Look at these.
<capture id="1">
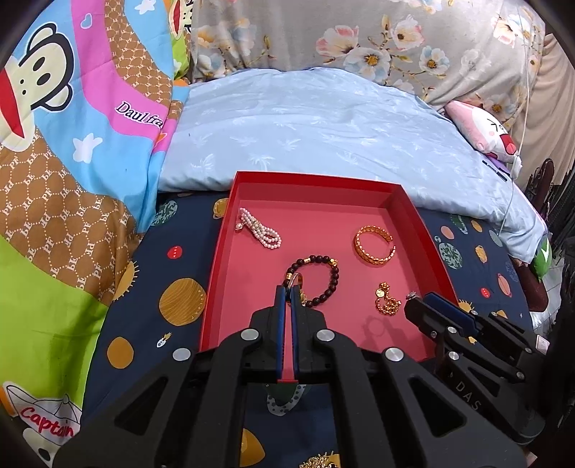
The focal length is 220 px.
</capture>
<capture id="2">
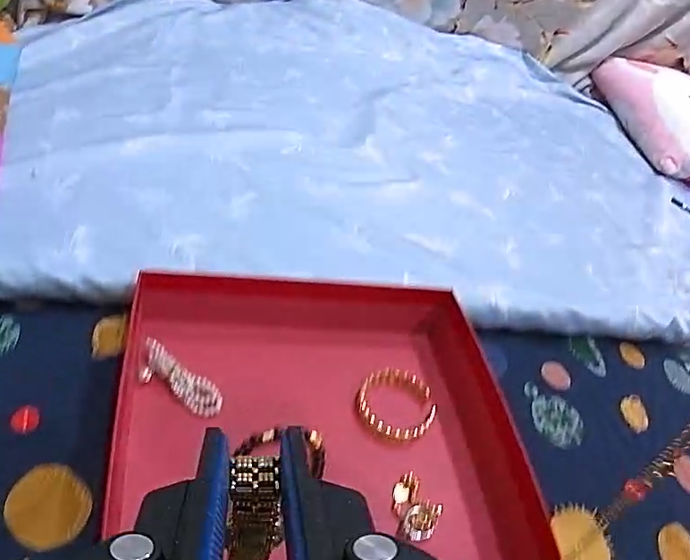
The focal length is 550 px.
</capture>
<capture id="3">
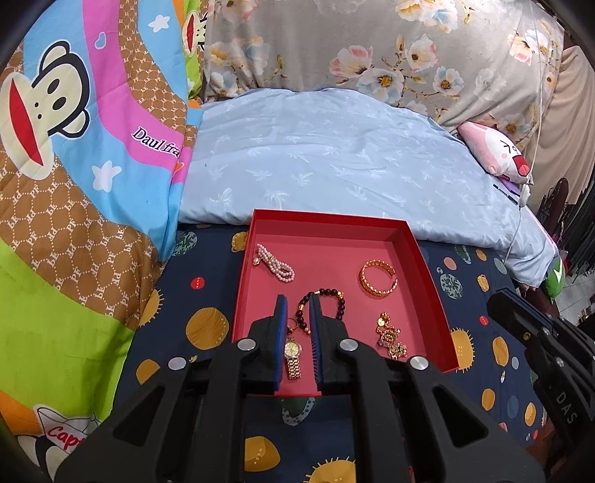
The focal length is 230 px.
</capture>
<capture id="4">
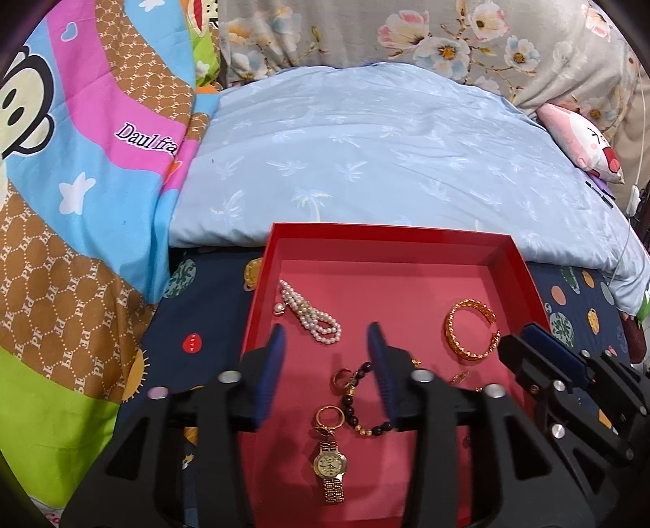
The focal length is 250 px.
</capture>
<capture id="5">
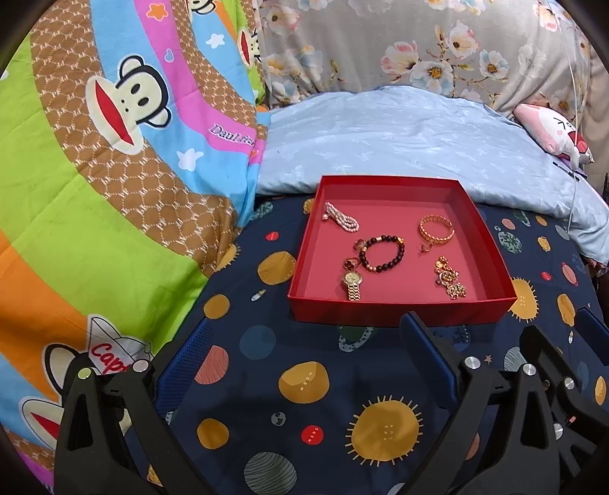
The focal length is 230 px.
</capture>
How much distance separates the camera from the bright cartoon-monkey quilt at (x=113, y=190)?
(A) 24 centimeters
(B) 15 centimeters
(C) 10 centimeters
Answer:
A
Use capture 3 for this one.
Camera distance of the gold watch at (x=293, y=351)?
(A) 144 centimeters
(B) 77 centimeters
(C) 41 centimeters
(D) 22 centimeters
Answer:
D
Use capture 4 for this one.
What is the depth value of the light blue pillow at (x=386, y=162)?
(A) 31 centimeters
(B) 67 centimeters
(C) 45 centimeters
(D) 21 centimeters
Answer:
A
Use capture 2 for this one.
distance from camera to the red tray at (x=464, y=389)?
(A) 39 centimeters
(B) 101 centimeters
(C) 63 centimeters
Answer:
A
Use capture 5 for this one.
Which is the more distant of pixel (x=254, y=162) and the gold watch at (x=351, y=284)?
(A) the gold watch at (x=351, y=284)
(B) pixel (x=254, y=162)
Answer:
B
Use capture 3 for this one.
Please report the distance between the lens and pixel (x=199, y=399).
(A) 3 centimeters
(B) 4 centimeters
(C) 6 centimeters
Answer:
C
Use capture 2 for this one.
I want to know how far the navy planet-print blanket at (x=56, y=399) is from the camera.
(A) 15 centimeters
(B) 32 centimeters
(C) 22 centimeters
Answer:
B
